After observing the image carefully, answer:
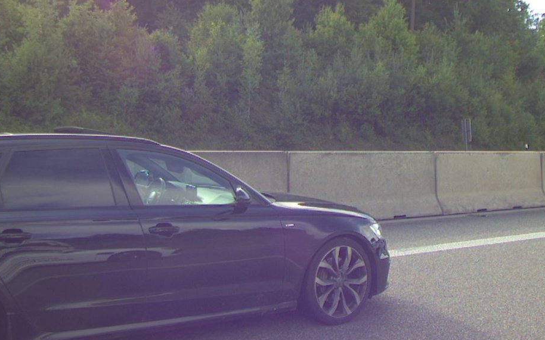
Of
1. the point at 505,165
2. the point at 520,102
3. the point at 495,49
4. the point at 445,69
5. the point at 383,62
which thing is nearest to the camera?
the point at 505,165

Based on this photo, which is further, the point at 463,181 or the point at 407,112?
the point at 407,112

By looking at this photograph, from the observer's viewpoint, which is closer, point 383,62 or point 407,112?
point 383,62

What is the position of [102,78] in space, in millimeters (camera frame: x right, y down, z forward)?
(-9176, -4706, 30795)

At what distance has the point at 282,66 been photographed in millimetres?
38879

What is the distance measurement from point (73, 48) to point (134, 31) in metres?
3.76

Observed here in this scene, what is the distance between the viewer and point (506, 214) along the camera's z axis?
36.7 feet

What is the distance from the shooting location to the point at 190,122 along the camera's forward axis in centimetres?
3286

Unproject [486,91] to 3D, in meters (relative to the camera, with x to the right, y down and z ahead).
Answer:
(17.02, -6.09, 48.25)

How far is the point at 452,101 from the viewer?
4663 cm

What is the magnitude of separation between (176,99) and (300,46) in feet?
42.5

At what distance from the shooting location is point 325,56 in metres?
43.7

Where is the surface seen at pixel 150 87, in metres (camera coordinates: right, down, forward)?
(-6.66, -4.33, 31.31)

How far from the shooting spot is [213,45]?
34503mm

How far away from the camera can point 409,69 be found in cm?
4380

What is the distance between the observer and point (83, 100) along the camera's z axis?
3067cm

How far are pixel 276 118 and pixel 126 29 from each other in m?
10.3

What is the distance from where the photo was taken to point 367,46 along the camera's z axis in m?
46.3

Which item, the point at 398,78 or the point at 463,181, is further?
the point at 398,78

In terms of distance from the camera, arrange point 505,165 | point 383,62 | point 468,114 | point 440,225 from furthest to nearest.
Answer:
1. point 468,114
2. point 383,62
3. point 505,165
4. point 440,225

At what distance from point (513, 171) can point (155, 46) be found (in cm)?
2466

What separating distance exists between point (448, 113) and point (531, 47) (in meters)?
25.1

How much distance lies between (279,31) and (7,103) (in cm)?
2067
